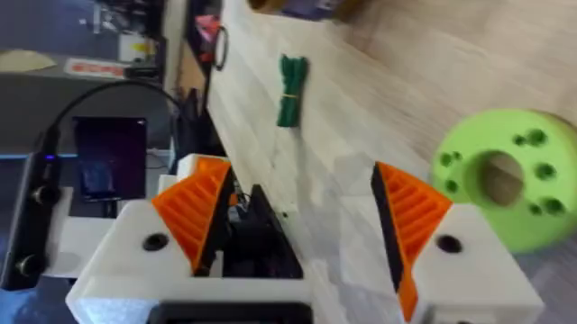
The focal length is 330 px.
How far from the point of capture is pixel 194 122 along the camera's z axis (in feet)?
3.06

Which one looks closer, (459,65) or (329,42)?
(459,65)

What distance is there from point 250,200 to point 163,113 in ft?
7.62

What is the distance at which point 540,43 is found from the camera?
0.20 metres

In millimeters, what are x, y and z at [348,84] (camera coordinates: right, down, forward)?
(62, -81, 364)

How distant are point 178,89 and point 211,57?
0.98 meters

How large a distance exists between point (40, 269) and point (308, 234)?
0.948ft

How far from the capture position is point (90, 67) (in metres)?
2.95

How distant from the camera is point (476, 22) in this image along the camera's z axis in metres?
0.23

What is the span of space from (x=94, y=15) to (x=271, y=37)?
12.799 feet

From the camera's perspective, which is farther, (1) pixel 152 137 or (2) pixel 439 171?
(1) pixel 152 137

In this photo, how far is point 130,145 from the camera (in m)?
1.88

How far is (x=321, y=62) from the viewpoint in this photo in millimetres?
414

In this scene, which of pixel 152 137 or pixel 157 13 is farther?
pixel 157 13

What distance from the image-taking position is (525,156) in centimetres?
18.8

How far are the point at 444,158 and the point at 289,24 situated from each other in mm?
343

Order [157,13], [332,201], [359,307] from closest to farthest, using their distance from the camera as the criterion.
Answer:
[359,307]
[332,201]
[157,13]

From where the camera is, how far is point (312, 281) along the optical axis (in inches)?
17.04

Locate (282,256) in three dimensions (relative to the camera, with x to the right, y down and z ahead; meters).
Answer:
(-0.014, 0.148, 0.488)

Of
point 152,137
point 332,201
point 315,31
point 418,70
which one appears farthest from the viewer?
point 152,137

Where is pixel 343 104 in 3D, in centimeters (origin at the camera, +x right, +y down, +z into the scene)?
(5.7, -5.9, 37.2)

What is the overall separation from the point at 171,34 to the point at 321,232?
2242 millimetres

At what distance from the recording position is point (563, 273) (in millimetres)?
188
